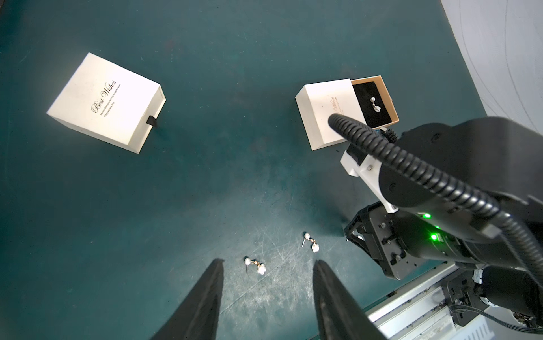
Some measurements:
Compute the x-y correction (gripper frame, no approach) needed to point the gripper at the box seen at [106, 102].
17.8 cm left; 5.0 cm up
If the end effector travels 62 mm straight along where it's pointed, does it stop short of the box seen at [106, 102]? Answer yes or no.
yes
